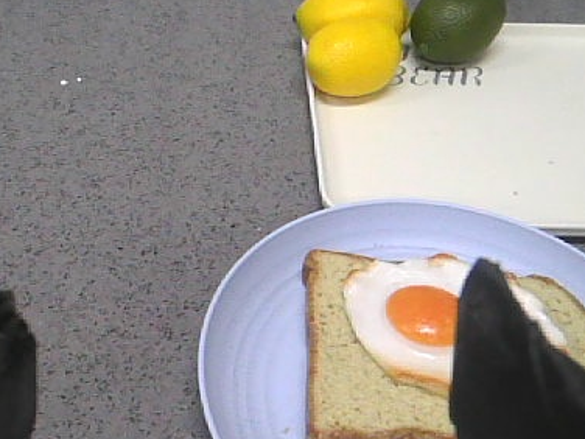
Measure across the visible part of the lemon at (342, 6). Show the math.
Real size ≈ 8.4 cm
Opposite edges: (297, 9), (406, 4)
Size in pixels = √((406 - 297)² + (9 - 4)²) = 109 px
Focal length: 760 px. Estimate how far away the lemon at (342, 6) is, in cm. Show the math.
Depth = focal length · real size / size in pixels = 760 · 8.4 / 109 = 58.6 cm
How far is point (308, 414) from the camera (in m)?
0.334
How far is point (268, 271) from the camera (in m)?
0.401
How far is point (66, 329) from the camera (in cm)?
39.4
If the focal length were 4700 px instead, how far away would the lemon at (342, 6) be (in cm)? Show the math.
Depth = focal length · real size / size in pixels = 4700 · 8.4 / 109 = 362.2 cm
